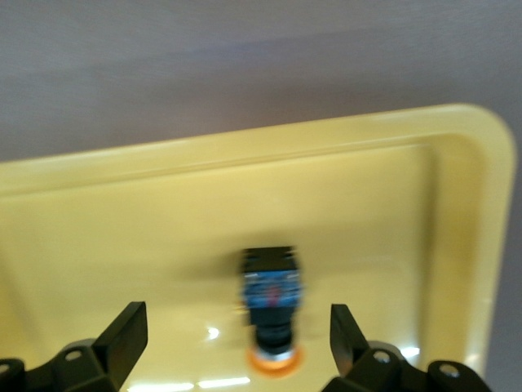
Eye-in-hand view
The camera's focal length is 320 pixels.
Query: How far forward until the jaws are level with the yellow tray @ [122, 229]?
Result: 3.9cm.
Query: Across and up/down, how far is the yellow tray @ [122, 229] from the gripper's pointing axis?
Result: Left: 7.7cm / up: 3.5cm.
